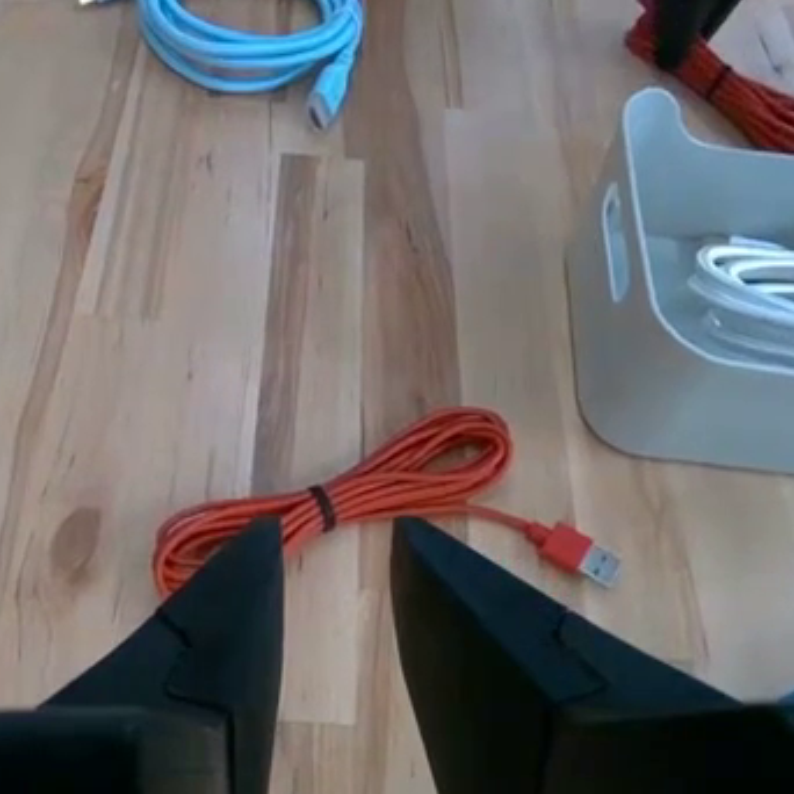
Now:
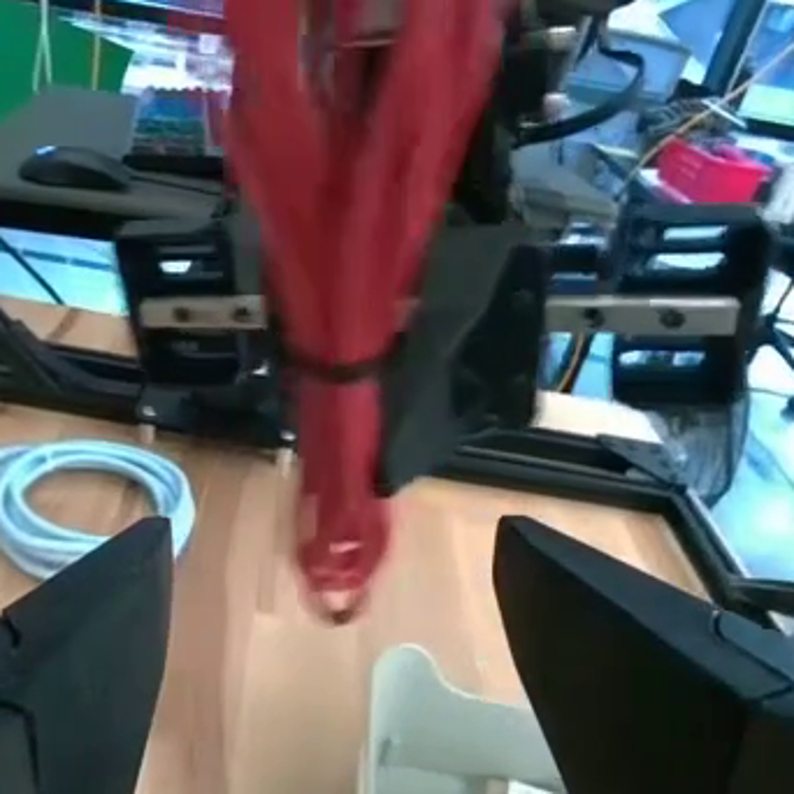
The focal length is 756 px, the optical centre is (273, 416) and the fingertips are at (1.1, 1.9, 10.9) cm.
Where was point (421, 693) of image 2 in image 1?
[659, 146]
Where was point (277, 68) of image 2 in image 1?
out of view
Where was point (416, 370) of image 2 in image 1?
out of view
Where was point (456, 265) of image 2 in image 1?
out of view
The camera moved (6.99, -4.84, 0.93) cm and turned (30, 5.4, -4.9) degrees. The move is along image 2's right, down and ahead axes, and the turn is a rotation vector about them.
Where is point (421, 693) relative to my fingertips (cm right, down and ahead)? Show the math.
Match in image 1: (659, 146)
Lens distortion: small
Corrected for the turn = (659, 146) rotated by (-30, -5.4, 4.9) degrees = (565, 585)
Parallax in x = 565 - 421 = 144 px
Pixels from centre = 565 - 273 = 292 px
Depth = (focal length * move right - pixels from centre * move ahead) / parallax = (756 * 6.99 - 292 * 0.93) / 144 = (5284.44 - 271.56) / 144 = 5012.88 / 144 = 34.8 cm
Right of the camera = (x - centre x) * depth / focal length = (421 - 273) * 34.8 / 756 = 6.8 cm
Down from the camera = (y - centre y) * depth / focal length = (693 - 416) * 34.8 / 756 = 12.8 cm
Offset = (right, down, depth) - fingertips = (6.8, 12.8, 34.8) - (1.1, 1.9, 10.9) = (5.7, 10.9, 23.9) cm
Between the fingers? no
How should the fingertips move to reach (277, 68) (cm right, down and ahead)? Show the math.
Match in image 1: out of view, so can't triangulate
Depth by eye: about 10.5 cm
Right of the camera = (x - centre x) * depth / focal length = (277 - 273) * 10.5 / 756 = 0.1 cm
Down from the camera = (y - centre y) * depth / focal length = (68 - 416) * 10.5 / 756 = -4.8 cm
Offset = (right, down, depth) - fingertips = (0.1, -4.8, 10.5) - (1.1, 1.9, 10.9) = (-1.0, -6.7, -0.4) cm
Between the fingers? no
